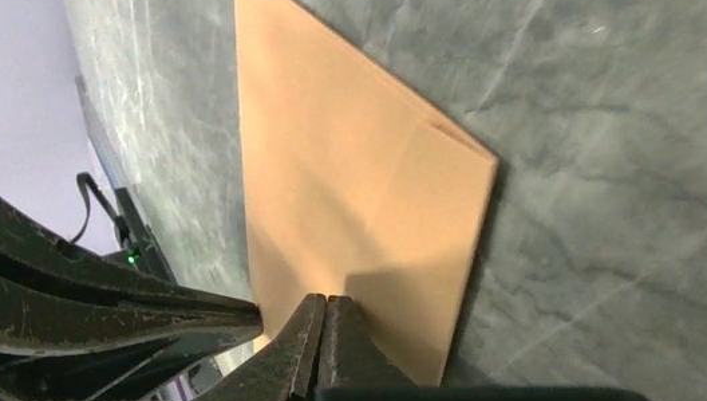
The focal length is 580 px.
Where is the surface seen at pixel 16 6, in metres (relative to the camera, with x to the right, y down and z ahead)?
(-0.337, -0.194, 0.588)

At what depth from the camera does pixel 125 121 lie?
43.1cm

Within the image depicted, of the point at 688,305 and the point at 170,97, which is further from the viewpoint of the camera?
the point at 170,97

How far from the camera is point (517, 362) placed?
0.10 meters

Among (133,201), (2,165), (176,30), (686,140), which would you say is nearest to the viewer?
(686,140)

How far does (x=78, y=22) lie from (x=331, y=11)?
1.571ft

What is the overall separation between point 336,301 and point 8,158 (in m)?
0.67

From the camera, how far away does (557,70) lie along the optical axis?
0.250ft

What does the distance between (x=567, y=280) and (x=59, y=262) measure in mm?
156

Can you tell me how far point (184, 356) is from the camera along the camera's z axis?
22.1cm

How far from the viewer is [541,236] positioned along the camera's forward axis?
0.281 ft

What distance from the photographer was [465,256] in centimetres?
10.0

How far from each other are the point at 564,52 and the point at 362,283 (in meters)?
0.08

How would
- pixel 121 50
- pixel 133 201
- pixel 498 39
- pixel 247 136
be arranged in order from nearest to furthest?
pixel 498 39 < pixel 247 136 < pixel 121 50 < pixel 133 201

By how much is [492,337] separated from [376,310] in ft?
0.13

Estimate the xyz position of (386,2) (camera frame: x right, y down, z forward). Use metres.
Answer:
(0.006, -0.035, 0.106)

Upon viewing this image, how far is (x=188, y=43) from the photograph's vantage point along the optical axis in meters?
0.23

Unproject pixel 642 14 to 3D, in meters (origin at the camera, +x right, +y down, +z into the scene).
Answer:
(0.032, -0.020, 0.064)

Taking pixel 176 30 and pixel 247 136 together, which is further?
pixel 176 30

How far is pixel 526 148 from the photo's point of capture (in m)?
0.08

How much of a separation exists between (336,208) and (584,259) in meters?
0.07

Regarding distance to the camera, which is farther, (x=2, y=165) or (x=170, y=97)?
(x=2, y=165)

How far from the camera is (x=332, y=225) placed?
14.7 centimetres
